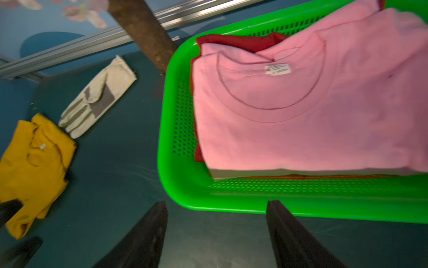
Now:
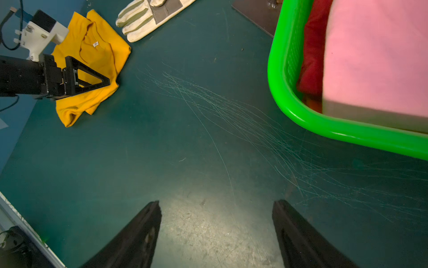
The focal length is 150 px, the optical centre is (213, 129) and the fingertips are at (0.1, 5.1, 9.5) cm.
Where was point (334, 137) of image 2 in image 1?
[208, 210]
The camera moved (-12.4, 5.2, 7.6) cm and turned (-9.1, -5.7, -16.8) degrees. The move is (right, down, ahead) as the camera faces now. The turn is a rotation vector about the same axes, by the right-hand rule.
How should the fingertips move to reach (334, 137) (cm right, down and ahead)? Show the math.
Match in image 1: (208, 210)
Lens distortion: small
With the camera's turn undone = (208, 210) rotated by (9.1, 5.7, 16.8) degrees = (204, 179)
Parallax in x = 204 - 334 = -130 px
Pixels from centre = 204 - 213 = -9 px
Depth = (focal length * move right - pixels from centre * move ahead) / parallax = (150 * (-12.4) - (-9) * 7.6) / (-130) = (-1860 - (-68.4)) / (-130) = -1791.6 / (-130) = 13.8 cm
Right of the camera = (x - centre x) * depth / focal length = (334 - 213) * 13.8 / 150 = 11.1 cm
Down from the camera = (y - centre y) * depth / focal length = (137 - 129) * 13.8 / 150 = 0.7 cm
Offset = (right, down, depth) - fingertips = (11.1, 0.7, 13.8) - (0.1, 5.1, 9.5) = (11.0, -4.4, 4.3) cm
Between the fingers? no
